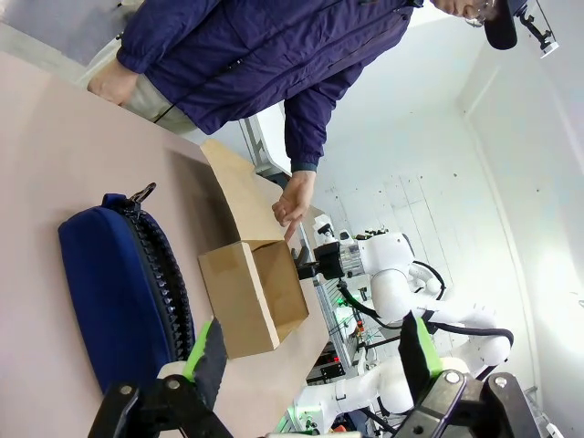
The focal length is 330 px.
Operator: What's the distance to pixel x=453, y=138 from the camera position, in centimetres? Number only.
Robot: 332
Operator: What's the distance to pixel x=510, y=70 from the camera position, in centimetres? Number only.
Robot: 201
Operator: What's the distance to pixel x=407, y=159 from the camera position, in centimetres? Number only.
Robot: 344
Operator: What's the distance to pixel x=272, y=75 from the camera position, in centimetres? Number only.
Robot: 62
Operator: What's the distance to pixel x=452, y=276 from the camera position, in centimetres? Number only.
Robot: 329
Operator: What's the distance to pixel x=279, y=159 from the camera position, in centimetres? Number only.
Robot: 138
